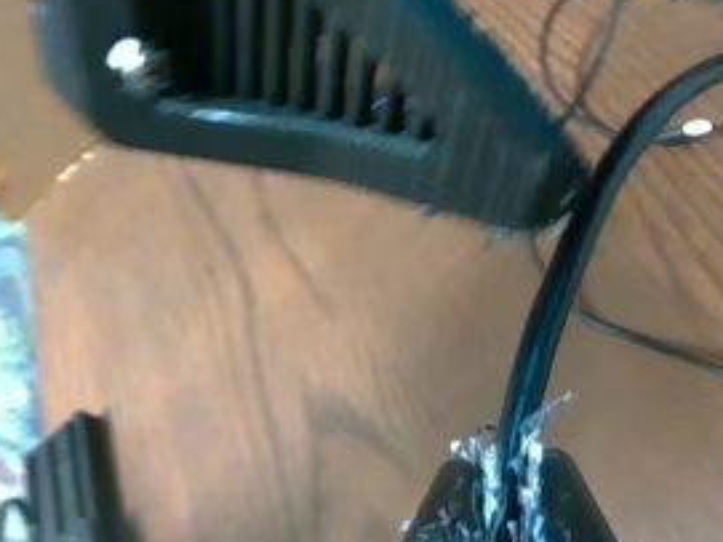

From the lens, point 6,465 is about 46.5 inches away.
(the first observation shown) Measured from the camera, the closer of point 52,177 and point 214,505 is point 214,505.
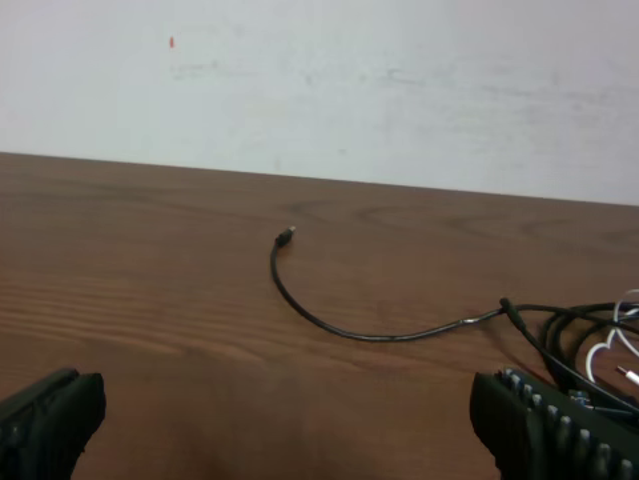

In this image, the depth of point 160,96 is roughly 22.2 inches.
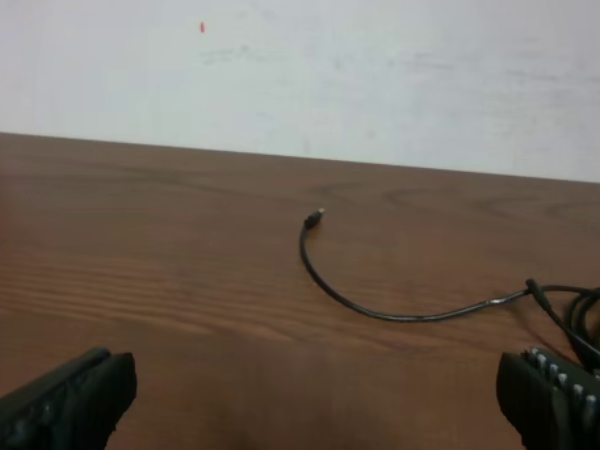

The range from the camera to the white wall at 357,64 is 21.7 inches.
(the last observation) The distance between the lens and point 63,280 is 14.8 inches.
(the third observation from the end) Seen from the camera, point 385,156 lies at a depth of 4.3 inches.
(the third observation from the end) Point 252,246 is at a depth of 27.9 inches.
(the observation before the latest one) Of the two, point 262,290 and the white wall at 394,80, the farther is the white wall at 394,80.
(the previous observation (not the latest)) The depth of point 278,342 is 13.4 inches.
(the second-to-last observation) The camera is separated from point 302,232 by 19.3 inches.
